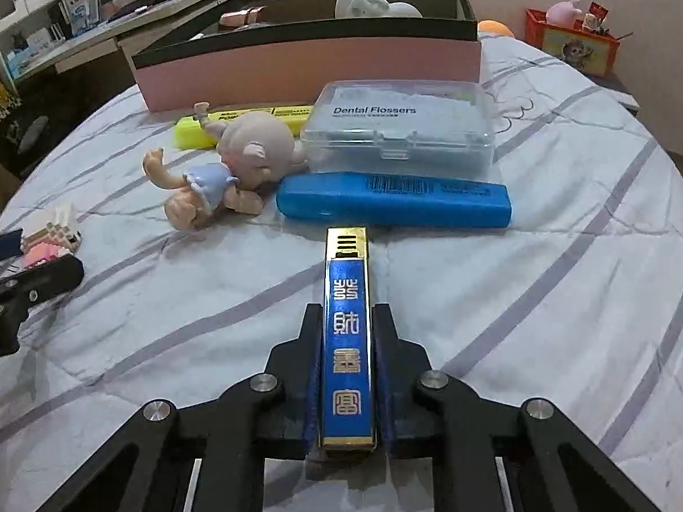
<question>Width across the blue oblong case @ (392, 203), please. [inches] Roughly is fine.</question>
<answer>about 1 inch</answer>
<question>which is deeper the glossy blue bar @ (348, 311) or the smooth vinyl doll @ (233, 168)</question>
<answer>the smooth vinyl doll</answer>
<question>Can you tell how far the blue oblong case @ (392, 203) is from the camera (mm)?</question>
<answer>about 142 millimetres</answer>
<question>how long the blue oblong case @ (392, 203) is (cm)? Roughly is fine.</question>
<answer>about 10 centimetres</answer>
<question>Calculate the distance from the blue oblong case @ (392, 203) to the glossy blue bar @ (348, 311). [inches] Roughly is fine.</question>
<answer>about 2 inches</answer>
